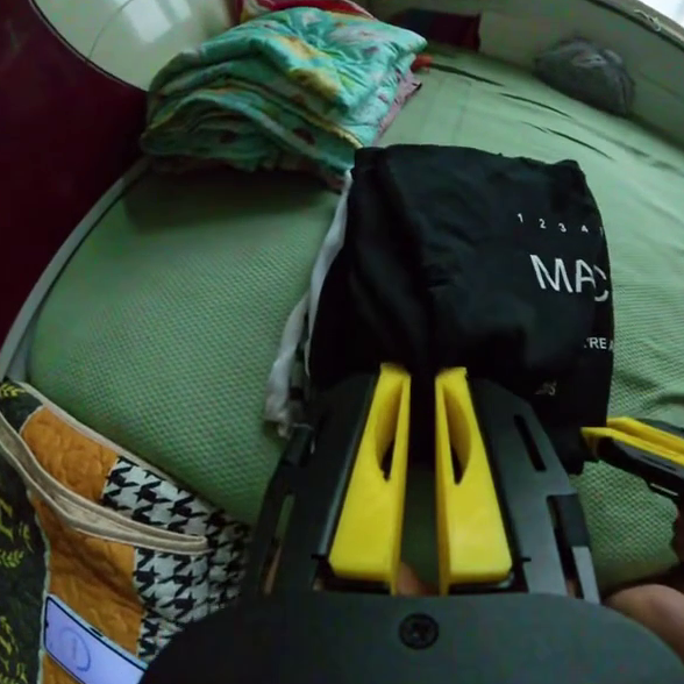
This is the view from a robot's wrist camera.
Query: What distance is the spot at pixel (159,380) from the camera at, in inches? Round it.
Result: 17 in
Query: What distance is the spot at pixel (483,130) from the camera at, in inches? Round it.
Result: 31 in
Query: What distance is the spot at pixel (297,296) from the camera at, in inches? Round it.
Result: 19 in
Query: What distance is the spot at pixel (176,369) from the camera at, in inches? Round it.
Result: 17 in
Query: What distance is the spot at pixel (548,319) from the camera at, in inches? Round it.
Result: 13 in
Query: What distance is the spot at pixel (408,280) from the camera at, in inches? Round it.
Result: 12 in
